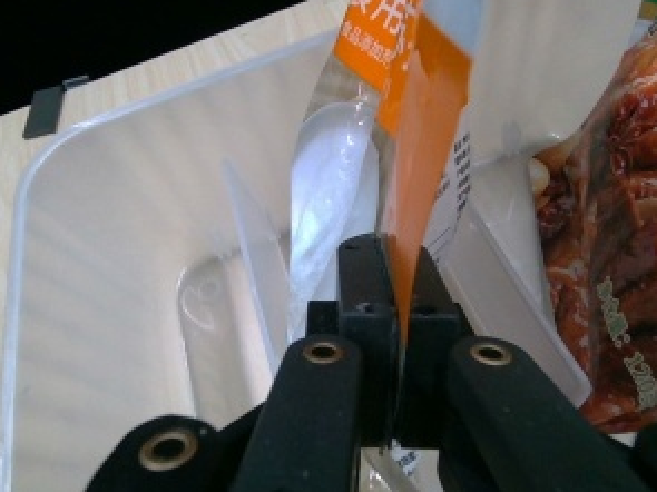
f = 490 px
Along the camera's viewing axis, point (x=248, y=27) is 0.337 metres out.
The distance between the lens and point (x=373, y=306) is 0.080 metres.
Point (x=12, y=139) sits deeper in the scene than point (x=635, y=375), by 0.177 metres.
